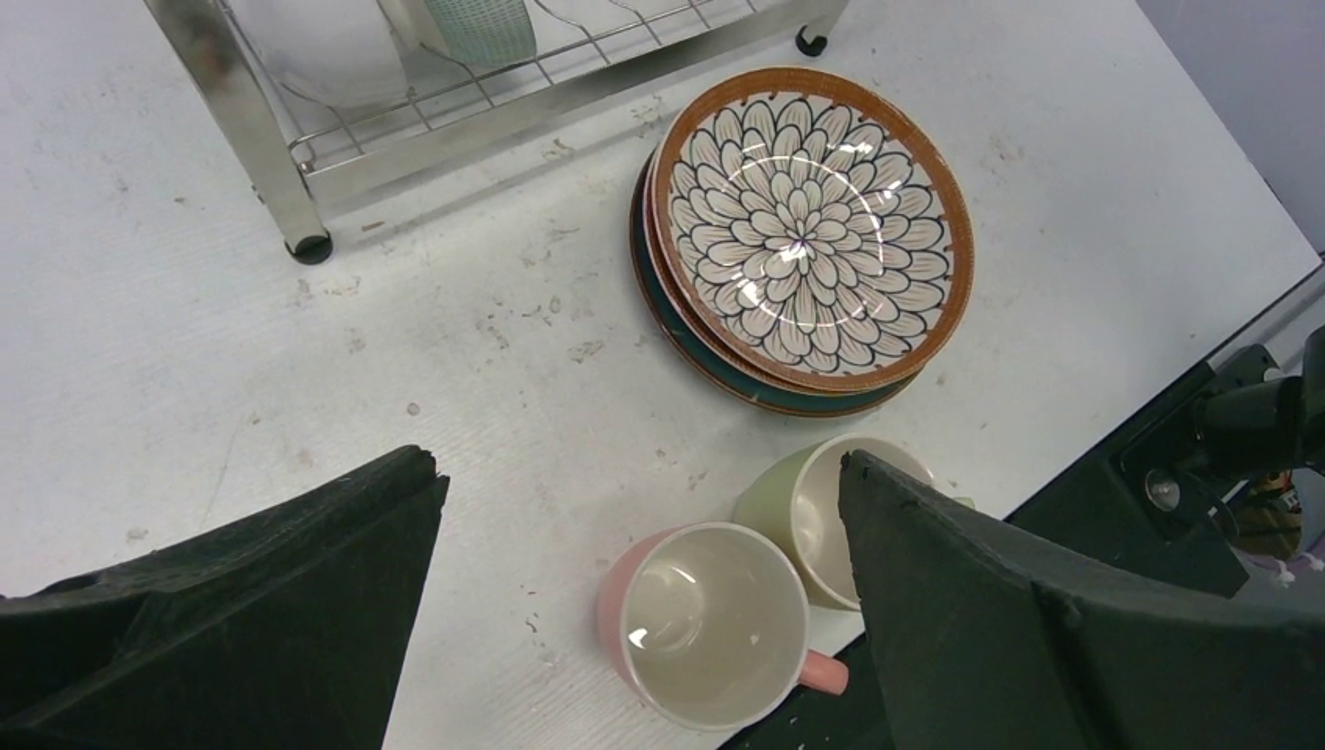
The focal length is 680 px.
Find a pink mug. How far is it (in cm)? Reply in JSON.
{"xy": [702, 597], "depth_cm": 36.0}
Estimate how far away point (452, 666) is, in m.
0.337
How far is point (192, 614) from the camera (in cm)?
7.2
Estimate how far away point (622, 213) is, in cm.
42.7
